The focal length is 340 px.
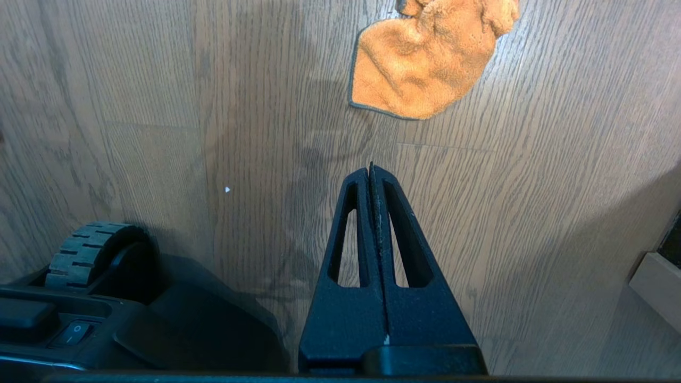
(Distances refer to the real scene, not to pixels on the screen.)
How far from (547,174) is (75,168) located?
0.64 meters

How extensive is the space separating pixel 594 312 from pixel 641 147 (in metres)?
0.26

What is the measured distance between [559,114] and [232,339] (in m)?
0.50

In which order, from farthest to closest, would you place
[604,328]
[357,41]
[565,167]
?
[604,328] > [565,167] > [357,41]

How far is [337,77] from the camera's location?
403 mm

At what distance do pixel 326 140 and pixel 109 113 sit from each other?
283 millimetres

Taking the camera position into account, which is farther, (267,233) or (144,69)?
(267,233)

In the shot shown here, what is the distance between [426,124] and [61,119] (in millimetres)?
474

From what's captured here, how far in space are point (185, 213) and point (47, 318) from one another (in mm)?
206

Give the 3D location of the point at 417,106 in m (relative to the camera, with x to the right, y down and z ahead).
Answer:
(0.094, -0.101, 0.402)

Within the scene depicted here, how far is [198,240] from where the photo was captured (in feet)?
1.67

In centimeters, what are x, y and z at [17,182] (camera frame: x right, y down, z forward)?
(-46.3, -1.2, 48.6)

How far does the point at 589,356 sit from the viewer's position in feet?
1.79

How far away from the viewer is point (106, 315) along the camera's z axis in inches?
13.10

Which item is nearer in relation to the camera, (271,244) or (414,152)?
(414,152)

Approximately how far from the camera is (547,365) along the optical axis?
22.06 inches

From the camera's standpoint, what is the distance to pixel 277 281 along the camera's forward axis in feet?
1.74

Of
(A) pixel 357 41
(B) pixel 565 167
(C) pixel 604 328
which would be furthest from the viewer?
(C) pixel 604 328

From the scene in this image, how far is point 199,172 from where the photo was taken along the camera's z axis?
1.517 ft

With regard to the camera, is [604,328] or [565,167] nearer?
[565,167]

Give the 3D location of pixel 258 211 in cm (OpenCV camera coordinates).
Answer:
(-11.3, 2.9, 48.1)

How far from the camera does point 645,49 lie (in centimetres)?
37.6

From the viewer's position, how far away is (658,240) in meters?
0.46
